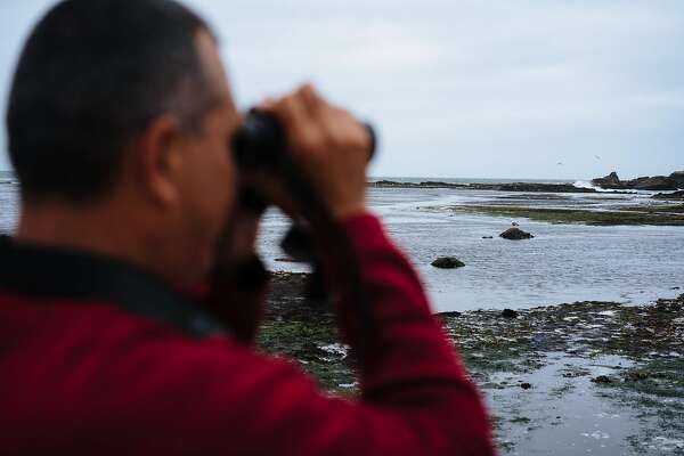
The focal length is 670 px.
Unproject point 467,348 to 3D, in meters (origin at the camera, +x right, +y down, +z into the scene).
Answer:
(2.32, 2.22, 12.39)

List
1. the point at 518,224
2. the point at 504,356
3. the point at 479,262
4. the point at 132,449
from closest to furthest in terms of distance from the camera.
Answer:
the point at 132,449 → the point at 504,356 → the point at 479,262 → the point at 518,224

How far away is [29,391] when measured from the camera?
3.18 feet

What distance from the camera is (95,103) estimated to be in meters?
1.11

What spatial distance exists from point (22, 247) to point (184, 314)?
0.27 meters

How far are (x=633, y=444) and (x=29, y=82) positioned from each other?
8168mm

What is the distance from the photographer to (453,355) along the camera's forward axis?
4.31ft

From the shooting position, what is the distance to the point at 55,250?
3.47 feet

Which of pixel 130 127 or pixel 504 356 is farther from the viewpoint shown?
pixel 504 356

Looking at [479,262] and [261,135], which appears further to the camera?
[479,262]

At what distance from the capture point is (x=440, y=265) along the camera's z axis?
23391 millimetres

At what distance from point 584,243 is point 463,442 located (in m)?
34.0

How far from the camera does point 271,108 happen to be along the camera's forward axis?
1.30 meters

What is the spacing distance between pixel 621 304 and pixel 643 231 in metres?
25.2

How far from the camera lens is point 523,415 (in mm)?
8734

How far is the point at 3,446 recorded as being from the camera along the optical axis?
0.98 metres

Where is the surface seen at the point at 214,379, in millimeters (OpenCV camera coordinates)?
(-190, 226, 1005)

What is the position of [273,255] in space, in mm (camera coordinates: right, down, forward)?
(-2779, 1125, 27078)

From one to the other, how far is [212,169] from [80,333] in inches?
15.2

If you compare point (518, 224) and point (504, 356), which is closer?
point (504, 356)

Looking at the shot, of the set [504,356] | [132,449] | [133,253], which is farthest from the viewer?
[504,356]

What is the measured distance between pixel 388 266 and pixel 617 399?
916 cm

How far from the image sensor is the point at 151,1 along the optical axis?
120cm
